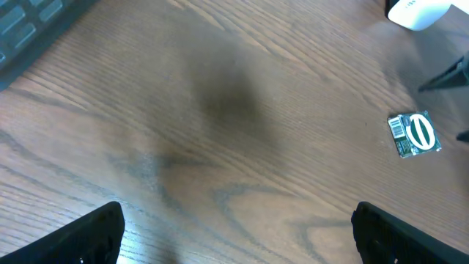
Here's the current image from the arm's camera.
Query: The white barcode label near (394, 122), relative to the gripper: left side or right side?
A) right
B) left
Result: A
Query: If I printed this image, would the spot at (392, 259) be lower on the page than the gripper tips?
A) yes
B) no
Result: A
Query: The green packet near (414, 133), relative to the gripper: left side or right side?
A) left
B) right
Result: B
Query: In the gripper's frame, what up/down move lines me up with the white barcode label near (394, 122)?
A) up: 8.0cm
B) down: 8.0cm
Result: B
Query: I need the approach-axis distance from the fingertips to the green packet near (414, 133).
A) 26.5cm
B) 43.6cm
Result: A
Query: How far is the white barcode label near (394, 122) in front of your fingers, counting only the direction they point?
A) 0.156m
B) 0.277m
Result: B
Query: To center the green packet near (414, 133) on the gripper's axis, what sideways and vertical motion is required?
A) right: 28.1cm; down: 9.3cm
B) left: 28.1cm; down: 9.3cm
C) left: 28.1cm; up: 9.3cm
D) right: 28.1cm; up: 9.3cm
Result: A
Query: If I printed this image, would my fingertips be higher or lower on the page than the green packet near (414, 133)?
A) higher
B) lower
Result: B
